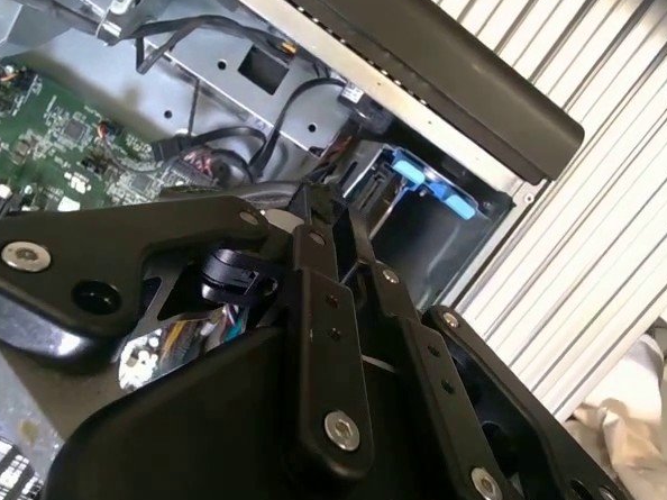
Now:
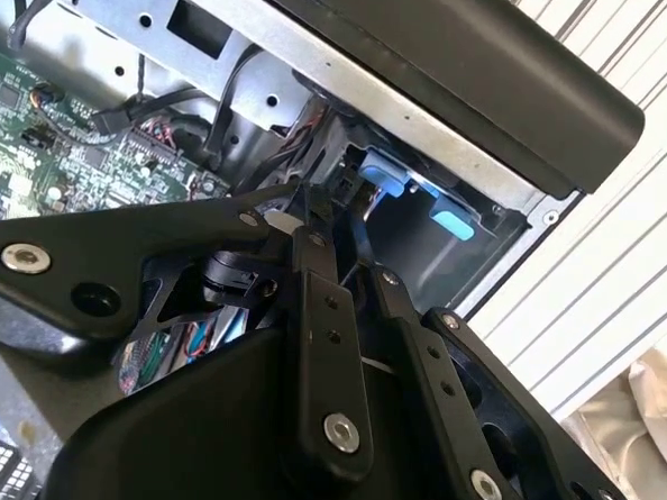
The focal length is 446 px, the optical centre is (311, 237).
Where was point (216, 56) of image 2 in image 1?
[272, 93]
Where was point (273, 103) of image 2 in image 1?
[313, 130]
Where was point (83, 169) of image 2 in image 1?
[128, 194]
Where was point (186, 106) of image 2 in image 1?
[222, 143]
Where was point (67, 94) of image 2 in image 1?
[125, 130]
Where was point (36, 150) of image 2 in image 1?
[89, 175]
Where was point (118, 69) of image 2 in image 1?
[167, 112]
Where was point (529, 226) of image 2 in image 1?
[514, 205]
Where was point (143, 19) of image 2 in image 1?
[220, 64]
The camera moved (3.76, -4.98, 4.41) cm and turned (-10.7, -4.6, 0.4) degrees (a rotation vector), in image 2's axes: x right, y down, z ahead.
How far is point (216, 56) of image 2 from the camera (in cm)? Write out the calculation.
Match in image 1: (272, 93)
Lens distortion: small
Corrected for the turn = (272, 93) rotated by (10.7, 4.6, -0.4) degrees = (305, -5)
Parallax in x = 305 - 216 = 89 px
Pixels from centre = 305 - 311 = -6 px
Depth = (focal length · move right - pixels from centre · move ahead) / parallax = (446 · 3.76 - (-6) · 4.41) / 89 = (1676.96 - (-26.46)) / 89 = 1703.42 / 89 = 19.1 cm
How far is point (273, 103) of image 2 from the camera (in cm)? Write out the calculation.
Match in image 1: (313, 130)
Lens distortion: small
Corrected for the turn = (313, 130) rotated by (10.7, 4.6, -0.4) degrees = (349, 36)
Parallax in x = 349 - 273 = 76 px
Pixels from centre = 349 - 311 = 38 px
Depth = (focal length · move right - pixels from centre · move ahead) / parallax = (446 · 3.76 - 38 · 4.41) / 76 = (1676.96 - 167.58) / 76 = 1509.38 / 76 = 19.9 cm
